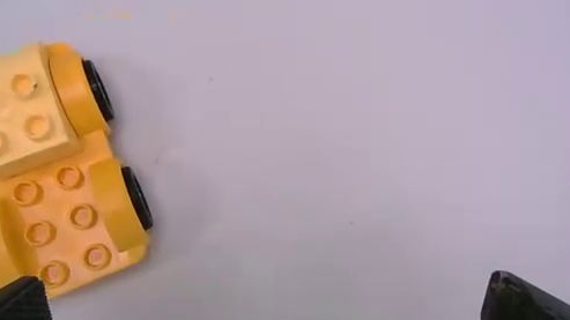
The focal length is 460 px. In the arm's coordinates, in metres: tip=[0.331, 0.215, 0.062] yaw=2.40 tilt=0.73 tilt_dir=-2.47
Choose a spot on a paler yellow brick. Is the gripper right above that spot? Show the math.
Paler yellow brick: pixel (9, 117)
Where the gripper would land: (232, 280)
Gap right in the picture ≈ -0.080 m
Gap up in the picture ≈ 0.055 m
Picture right, in the arm's axes = (cos(yaw), sin(yaw)) = (cos(2.40), sin(2.40)) = (-0.737, 0.675)
Picture up, in the arm's axes = (-sin(yaw), cos(yaw)) = (-0.675, -0.737)
Move = gap right × picture right + gap up × picture up = -0.080 × (-0.737, 0.675) + 0.055 × (-0.675, -0.737) = (0.022, -0.095) m
Target = tip + move = (0.331, 0.215) + (0.022, -0.095) = (0.353, 0.120) m
Length of the move = √(0.022² + (-0.095)²) = 0.098 m
Lined up (within 0.02 m)? 0.098 ≥ 0.02, so no
